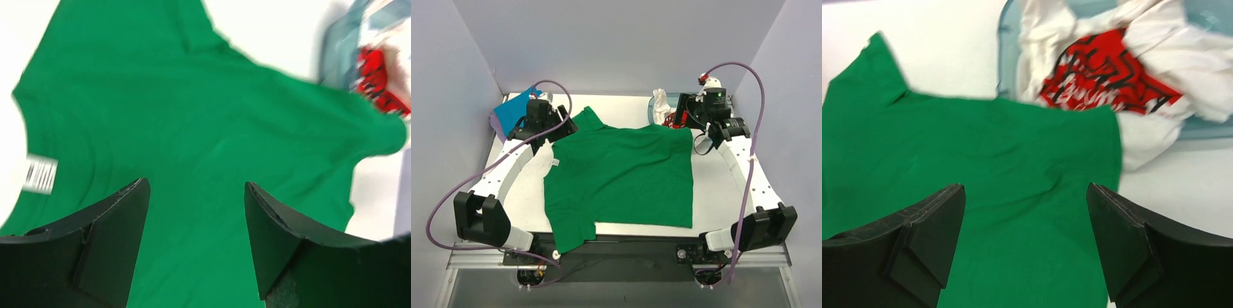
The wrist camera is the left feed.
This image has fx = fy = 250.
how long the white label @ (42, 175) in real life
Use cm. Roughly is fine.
4
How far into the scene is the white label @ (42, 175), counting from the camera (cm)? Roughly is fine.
27
